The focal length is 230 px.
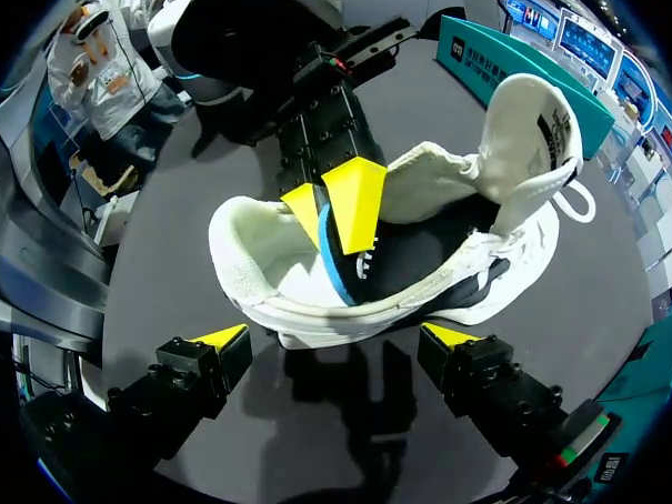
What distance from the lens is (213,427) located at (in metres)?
0.145

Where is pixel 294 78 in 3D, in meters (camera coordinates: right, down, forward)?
(-0.021, -0.089, 0.096)

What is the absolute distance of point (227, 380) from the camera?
0.080 metres

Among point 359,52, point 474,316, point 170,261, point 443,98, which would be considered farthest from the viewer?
point 443,98

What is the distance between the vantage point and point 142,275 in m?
0.213

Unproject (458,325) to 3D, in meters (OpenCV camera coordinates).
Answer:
(0.103, 0.063, 0.173)

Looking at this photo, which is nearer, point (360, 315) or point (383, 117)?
point (360, 315)

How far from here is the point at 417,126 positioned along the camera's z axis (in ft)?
0.929

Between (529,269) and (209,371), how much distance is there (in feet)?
0.695

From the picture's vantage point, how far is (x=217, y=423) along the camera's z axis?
0.483 feet

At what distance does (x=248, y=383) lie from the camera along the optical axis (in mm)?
165

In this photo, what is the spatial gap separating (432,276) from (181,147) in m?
0.422

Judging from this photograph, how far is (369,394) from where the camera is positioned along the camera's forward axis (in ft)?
0.516

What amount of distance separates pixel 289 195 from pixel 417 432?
0.641 ft

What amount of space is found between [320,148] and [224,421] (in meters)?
0.220

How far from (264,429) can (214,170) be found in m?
0.303

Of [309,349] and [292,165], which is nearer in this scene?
[292,165]

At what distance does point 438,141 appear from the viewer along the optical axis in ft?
0.879

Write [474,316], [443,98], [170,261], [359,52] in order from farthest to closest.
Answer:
[443,98], [170,261], [474,316], [359,52]

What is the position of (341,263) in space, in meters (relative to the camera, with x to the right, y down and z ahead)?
(0.002, 0.005, 0.101)

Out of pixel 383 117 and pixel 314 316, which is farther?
pixel 383 117

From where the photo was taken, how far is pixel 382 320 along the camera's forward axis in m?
0.105

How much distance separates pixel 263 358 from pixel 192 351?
0.121 m
